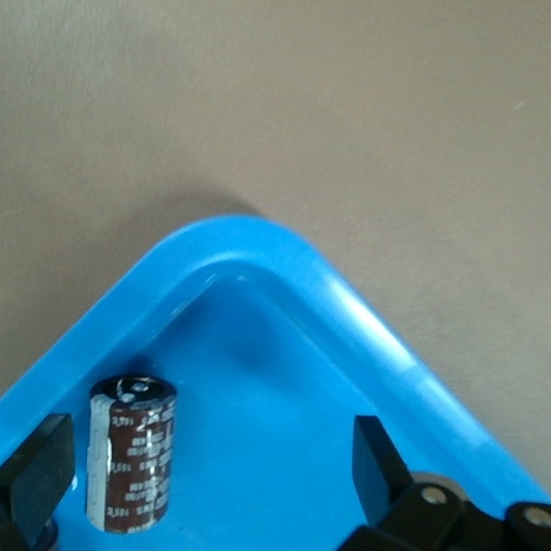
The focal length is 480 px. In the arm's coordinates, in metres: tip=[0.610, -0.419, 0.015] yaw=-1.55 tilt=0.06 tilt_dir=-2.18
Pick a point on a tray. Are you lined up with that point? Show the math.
Tray: pixel (232, 311)
Where the gripper would land: (213, 418)
Gap right in the image ~ 0.008 m
Gap up in the image ~ 0.042 m
Image right, in the arm's axes = (cos(yaw), sin(yaw)) = (cos(-1.55), sin(-1.55)) = (0.021, -1.000)
Image up, in the arm's axes = (-sin(yaw), cos(yaw)) = (1.000, 0.021)
Move = gap right * image right + gap up * image up = 0.008 * (0.021, -1.000) + 0.042 * (1.000, 0.021) = (0.042, -0.007) m
Goal = tip + move = (0.610, -0.419) + (0.042, -0.007) = (0.652, -0.426) m
Distance to move = sqrt(0.042**2 + (-0.007)**2) = 0.043 m
Lined up (within 0.02 m)? 0.043 >= 0.02, so no
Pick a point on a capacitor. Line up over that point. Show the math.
Capacitor: pixel (131, 421)
Where the gripper would land: (213, 418)
Gap right in the image ~ -0.025 m
Gap up in the image ~ 0.015 m
Image right, in the arm's axes = (cos(yaw), sin(yaw)) = (cos(-1.55), sin(-1.55)) = (0.021, -1.000)
Image up, in the arm's axes = (-sin(yaw), cos(yaw)) = (1.000, 0.021)
Move = gap right * image right + gap up * image up = -0.025 * (0.021, -1.000) + 0.015 * (1.000, 0.021) = (0.014, 0.025) m
Goal = tip + move = (0.610, -0.419) + (0.014, 0.025) = (0.624, -0.394) m
Distance to move = sqrt(0.014**2 + 0.025**2) = 0.029 m
Lined up already (within 0.02 m)? 0.029 >= 0.02, so no
